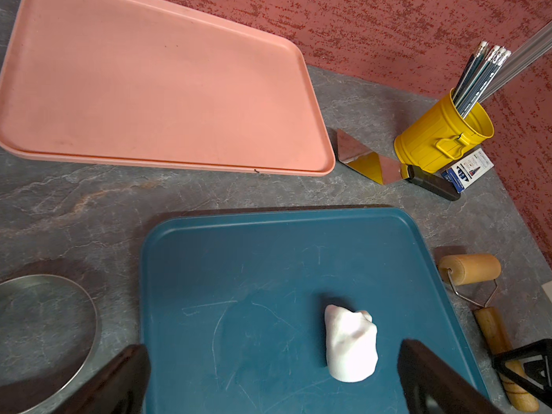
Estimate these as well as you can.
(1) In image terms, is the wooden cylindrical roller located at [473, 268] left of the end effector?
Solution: no
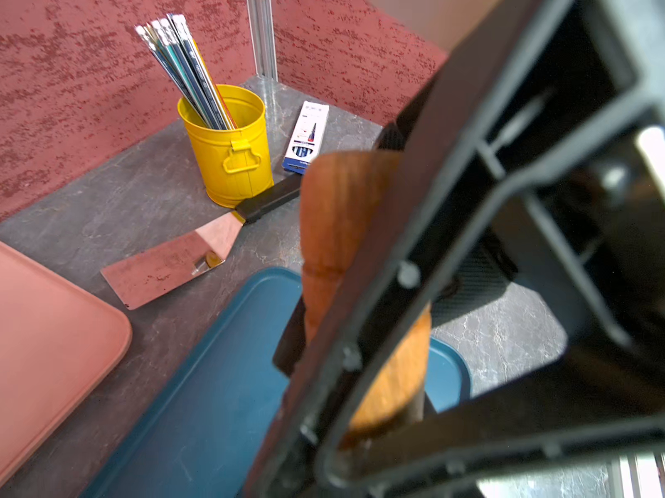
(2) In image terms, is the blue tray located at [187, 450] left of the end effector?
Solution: yes
